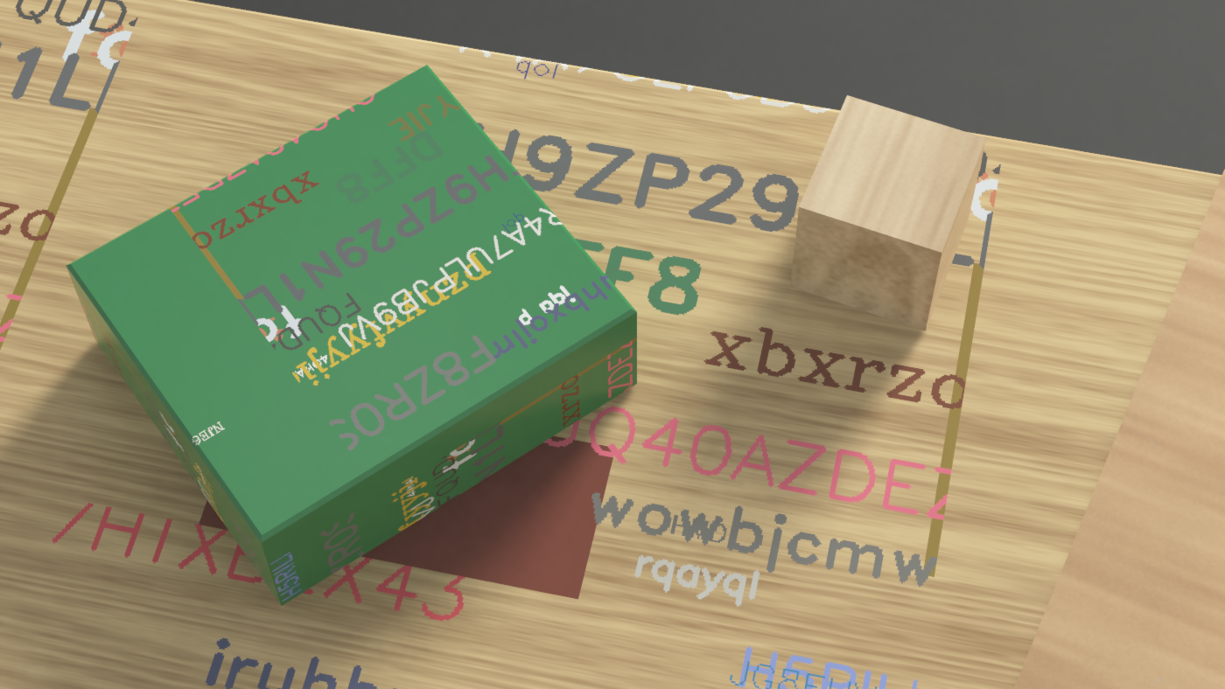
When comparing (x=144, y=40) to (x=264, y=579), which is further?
(x=144, y=40)

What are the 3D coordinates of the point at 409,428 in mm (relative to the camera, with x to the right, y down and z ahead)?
(-37, 15, 411)

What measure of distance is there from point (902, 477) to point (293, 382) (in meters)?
0.12

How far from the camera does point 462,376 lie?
1.365 ft

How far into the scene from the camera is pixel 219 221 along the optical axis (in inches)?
17.09

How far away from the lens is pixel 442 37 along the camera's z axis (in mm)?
1592

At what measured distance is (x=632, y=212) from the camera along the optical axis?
0.47 metres

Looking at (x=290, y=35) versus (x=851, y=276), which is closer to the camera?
(x=851, y=276)

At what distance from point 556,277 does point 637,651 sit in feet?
0.23

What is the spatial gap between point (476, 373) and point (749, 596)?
66 millimetres

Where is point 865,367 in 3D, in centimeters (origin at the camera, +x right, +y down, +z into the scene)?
(5.0, 0.5, 44.9)

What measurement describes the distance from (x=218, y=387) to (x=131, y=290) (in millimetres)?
28

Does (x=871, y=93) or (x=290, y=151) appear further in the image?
(x=871, y=93)

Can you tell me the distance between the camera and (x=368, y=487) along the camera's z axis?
410mm

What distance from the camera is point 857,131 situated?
0.44 m

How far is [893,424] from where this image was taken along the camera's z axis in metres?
0.44

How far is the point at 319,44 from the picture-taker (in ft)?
1.61
